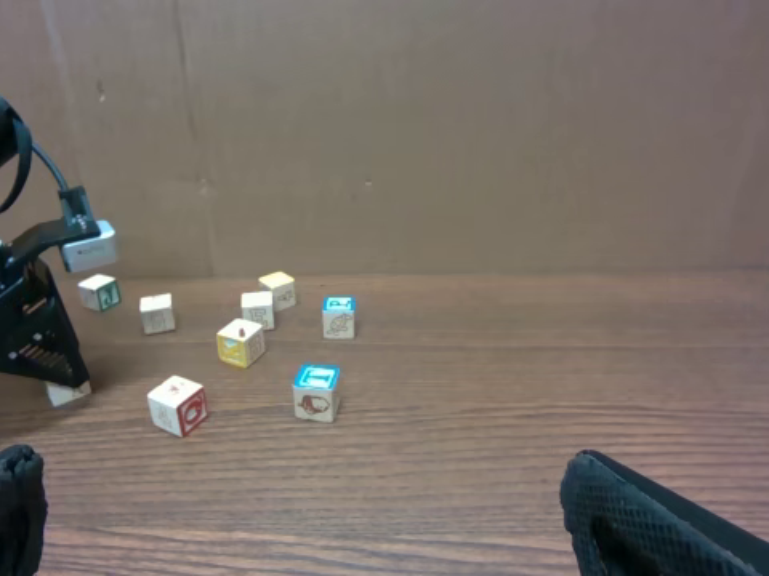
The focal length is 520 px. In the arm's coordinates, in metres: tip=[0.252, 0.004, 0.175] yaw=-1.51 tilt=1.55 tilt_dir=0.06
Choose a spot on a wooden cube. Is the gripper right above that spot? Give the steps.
Wooden cube: at (177, 399)
Spot straight below the gripper: below the picture
Offset right in the picture ≈ -0.110 m
Offset up in the picture ≈ 0.235 m
Picture right, in the arm's axes = (cos(yaw), sin(yaw)) = (cos(-1.51), sin(-1.51)) = (0.061, -0.998)
Picture up, in the arm's axes = (-sin(yaw), cos(yaw)) = (0.998, 0.061)
Move = offset right · picture right + offset up · picture up = -0.110 · (0.061, -0.998) + 0.235 · (0.998, 0.061) = (0.228, 0.124) m
Goal = tip + move = (0.252, 0.004) + (0.228, 0.124) = (0.480, 0.128) m
Length of the move = √(0.228² + 0.124²) = 0.260 m
Lined up (within 0.02 m)? 0.260 ≥ 0.02, so no
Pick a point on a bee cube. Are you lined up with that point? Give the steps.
Bee cube: at (314, 394)
Spot straight below the gripper: below the picture
Offset right in the picture ≈ -0.009 m
Offset up in the picture ≈ 0.242 m
Picture right, in the arm's axes = (cos(yaw), sin(yaw)) = (cos(-1.51), sin(-1.51)) = (0.061, -0.998)
Picture up, in the arm's axes = (-sin(yaw), cos(yaw)) = (0.998, 0.061)
Move = offset right · picture right + offset up · picture up = -0.009 · (0.061, -0.998) + 0.242 · (0.998, 0.061) = (0.241, 0.024) m
Goal = tip + move = (0.252, 0.004) + (0.241, 0.024) = (0.493, 0.028) m
Length of the move = √(0.241² + 0.024²) = 0.242 m
Lined up (within 0.02 m)? 0.242 ≥ 0.02, so no
